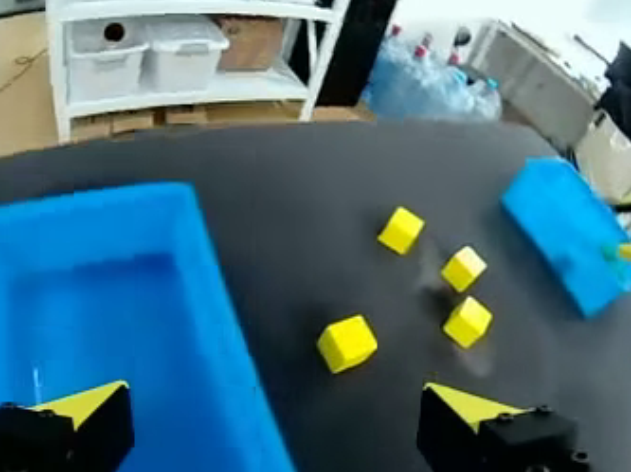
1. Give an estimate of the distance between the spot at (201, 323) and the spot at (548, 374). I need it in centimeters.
Roughly 36.1 centimeters
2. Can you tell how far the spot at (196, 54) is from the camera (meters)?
Roughly 1.349 meters
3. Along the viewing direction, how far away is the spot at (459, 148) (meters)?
Roughly 0.613 meters
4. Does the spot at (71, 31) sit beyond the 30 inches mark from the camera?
Yes
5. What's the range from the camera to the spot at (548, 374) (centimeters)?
Roughly 36.3 centimeters
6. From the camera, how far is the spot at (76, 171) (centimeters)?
Roughly 34.1 centimeters
